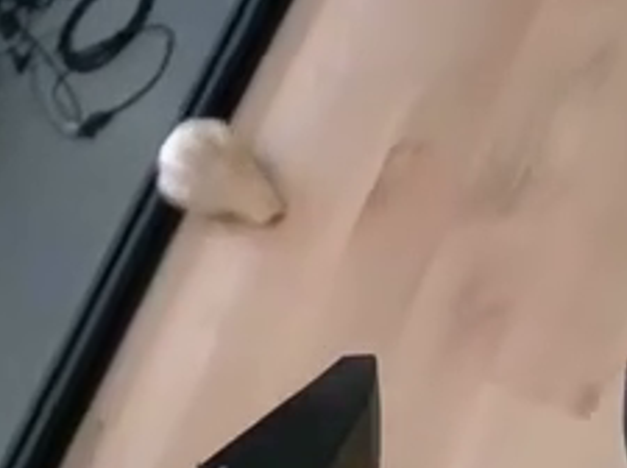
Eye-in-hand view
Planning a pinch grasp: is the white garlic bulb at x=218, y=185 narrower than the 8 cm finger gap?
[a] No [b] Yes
[b] Yes
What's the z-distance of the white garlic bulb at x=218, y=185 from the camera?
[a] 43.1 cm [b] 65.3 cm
[a] 43.1 cm
